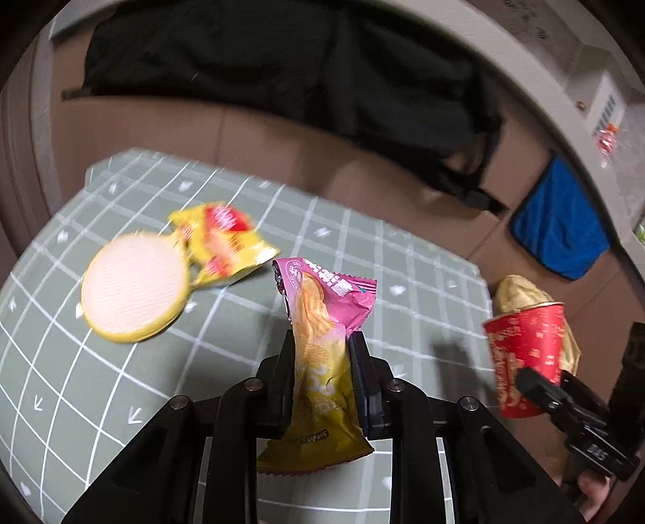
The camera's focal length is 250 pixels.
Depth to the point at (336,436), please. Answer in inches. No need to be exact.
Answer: It's 3 inches away.
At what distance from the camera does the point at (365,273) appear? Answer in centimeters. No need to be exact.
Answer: I'd say 27 centimeters.
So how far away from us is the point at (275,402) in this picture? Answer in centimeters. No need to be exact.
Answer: Around 7 centimeters.
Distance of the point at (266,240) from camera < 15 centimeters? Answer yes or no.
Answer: no
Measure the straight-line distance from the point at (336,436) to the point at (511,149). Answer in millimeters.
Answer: approx 380 millimeters
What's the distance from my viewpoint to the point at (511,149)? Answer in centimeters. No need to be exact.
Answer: Looks like 24 centimeters.
